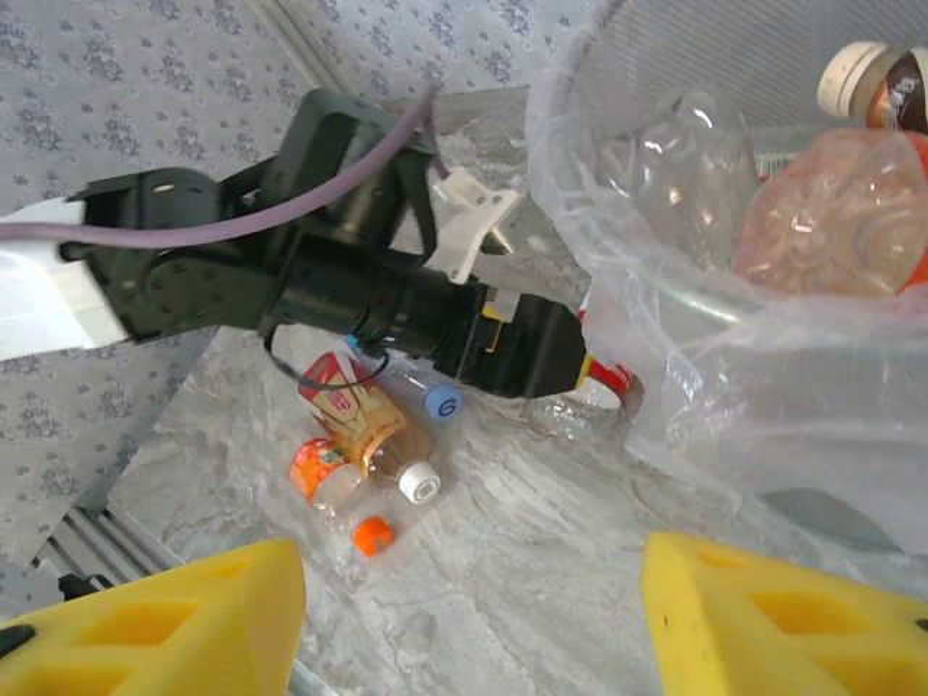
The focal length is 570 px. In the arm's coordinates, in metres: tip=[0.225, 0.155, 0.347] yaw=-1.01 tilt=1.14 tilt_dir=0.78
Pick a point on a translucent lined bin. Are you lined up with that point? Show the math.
Translucent lined bin: at (653, 312)
Going straight down, the gripper lands: below the image
Offset right in the image: about 0.037 m
Offset up in the image: about 0.068 m
Image right, in the arm's axes = (cos(yaw), sin(yaw)) = (cos(-1.01), sin(-1.01)) = (0.532, -0.847)
Image up, in the arm's axes = (-sin(yaw), cos(yaw)) = (0.847, 0.532)
Move = offset right * image right + offset up * image up = 0.037 * (0.532, -0.847) + 0.068 * (0.847, 0.532) = (0.077, 0.005) m
New position = tip + move = (0.225, 0.155) + (0.077, 0.005) = (0.302, 0.160) m
Distance to move = sqrt(0.077^2 + 0.005^2) = 0.077 m
Lined up (within 0.02 m)? 0.077 >= 0.02, so no
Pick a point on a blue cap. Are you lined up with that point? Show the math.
Blue cap: at (440, 405)
Going straight down, the gripper lands: below the image
Offset right in the image: about -0.164 m
Offset up in the image: about 0.231 m
Image right, in the arm's axes = (cos(yaw), sin(yaw)) = (cos(-1.01), sin(-1.01)) = (0.532, -0.847)
Image up, in the arm's axes = (-sin(yaw), cos(yaw)) = (0.847, 0.532)
Move = offset right * image right + offset up * image up = -0.164 * (0.532, -0.847) + 0.231 * (0.847, 0.532) = (0.108, 0.262) m
New position = tip + move = (0.225, 0.155) + (0.108, 0.262) = (0.333, 0.417) m
Distance to move = sqrt(0.108^2 + 0.262^2) = 0.283 m
Lined up (within 0.02 m)? 0.283 >= 0.02, so no
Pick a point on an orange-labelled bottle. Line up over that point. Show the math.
Orange-labelled bottle: at (312, 471)
Going straight down, the gripper lands: below the image
Offset right in the image: about -0.284 m
Offset up in the image: about 0.190 m
Image right, in the arm's axes = (cos(yaw), sin(yaw)) = (cos(-1.01), sin(-1.01)) = (0.532, -0.847)
Image up, in the arm's axes = (-sin(yaw), cos(yaw)) = (0.847, 0.532)
Move = offset right * image right + offset up * image up = -0.284 * (0.532, -0.847) + 0.190 * (0.847, 0.532) = (0.010, 0.342) m
New position = tip + move = (0.225, 0.155) + (0.010, 0.342) = (0.235, 0.497) m
Distance to move = sqrt(0.010^2 + 0.342^2) = 0.342 m
Lined up already (within 0.02 m)? 0.342 >= 0.02, so no
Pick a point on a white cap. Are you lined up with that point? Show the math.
White cap: at (419, 483)
Going straight down, the gripper lands: below the image
Offset right in the image: about -0.181 m
Offset up in the image: about 0.162 m
Image right, in the arm's axes = (cos(yaw), sin(yaw)) = (cos(-1.01), sin(-1.01)) = (0.532, -0.847)
Image up, in the arm's axes = (-sin(yaw), cos(yaw)) = (0.847, 0.532)
Move = offset right * image right + offset up * image up = -0.181 * (0.532, -0.847) + 0.162 * (0.847, 0.532) = (0.041, 0.239) m
New position = tip + move = (0.225, 0.155) + (0.041, 0.239) = (0.266, 0.394) m
Distance to move = sqrt(0.041^2 + 0.239^2) = 0.242 m
Lined up (within 0.02 m)? 0.242 >= 0.02, so no
